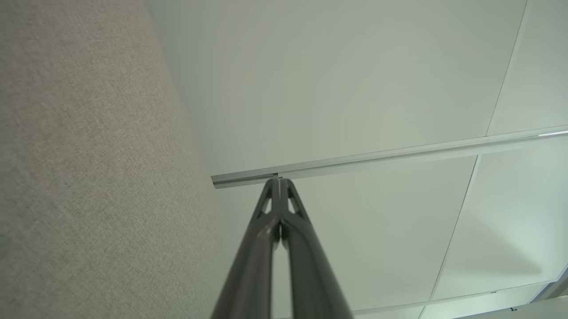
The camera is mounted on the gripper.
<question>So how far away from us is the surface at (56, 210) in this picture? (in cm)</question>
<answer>13.5</answer>
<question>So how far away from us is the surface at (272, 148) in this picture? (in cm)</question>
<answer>69.7</answer>
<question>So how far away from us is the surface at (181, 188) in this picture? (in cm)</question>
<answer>30.2</answer>
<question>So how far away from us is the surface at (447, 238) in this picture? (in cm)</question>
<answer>89.4</answer>
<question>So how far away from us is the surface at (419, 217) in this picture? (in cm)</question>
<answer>84.1</answer>
